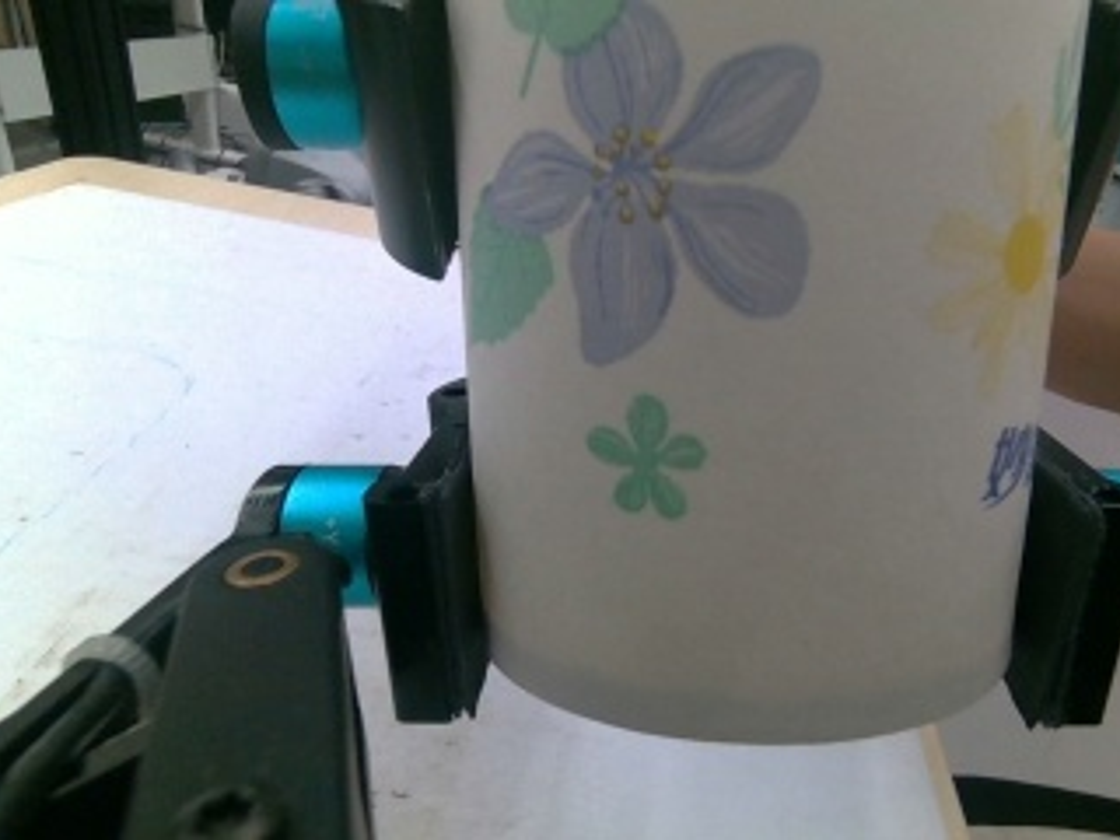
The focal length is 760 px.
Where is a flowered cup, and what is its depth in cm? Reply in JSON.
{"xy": [764, 169], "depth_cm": 6.0}
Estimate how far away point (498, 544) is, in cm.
7.9
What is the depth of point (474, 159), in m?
0.070
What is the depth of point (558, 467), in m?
0.071
